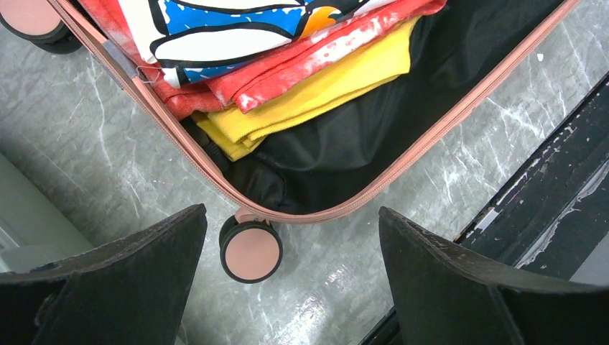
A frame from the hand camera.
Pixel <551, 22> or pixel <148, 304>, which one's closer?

Pixel <148, 304>.

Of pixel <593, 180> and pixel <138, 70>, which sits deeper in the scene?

Pixel <593, 180>.

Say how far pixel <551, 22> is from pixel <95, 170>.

~0.432 metres.

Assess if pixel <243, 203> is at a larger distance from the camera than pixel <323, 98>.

No.

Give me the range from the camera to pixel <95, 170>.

~0.311 metres.

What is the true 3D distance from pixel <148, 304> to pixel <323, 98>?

~0.222 metres.

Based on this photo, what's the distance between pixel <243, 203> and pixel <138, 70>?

~0.126 metres.

